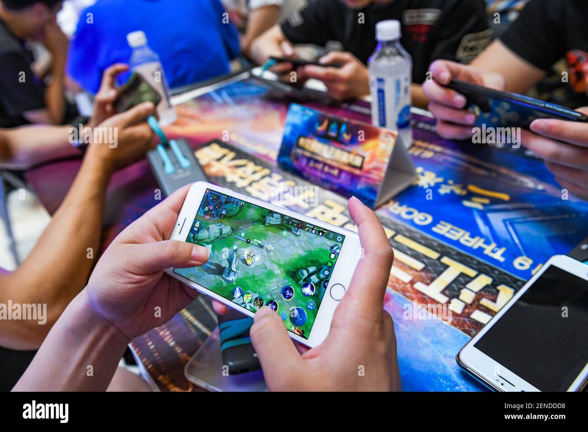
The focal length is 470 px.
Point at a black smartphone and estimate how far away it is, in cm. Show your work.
Position in the image: (301, 62)
Endpoints: (270, 58), (340, 66)
Size in the image = √((340 − 270)² + (66 − 58)²) = 70 px
Real size ≈ 11.9 cm
Depth = focal length × real size / size in the image = 470 × 11.9 / 70 = 79.9 cm
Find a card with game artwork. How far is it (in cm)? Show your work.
Position in the image: (344, 155)
Endpoints: (284, 133), (413, 181)
Size in the image = √((413 − 284)² + (181 − 133)²) = 138 px
Real size ≈ 16.1 cm
Depth = focal length × real size / size in the image = 470 × 16.1 / 138 = 54.8 cm
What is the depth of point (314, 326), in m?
0.386
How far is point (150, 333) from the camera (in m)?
0.456
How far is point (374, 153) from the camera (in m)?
0.519
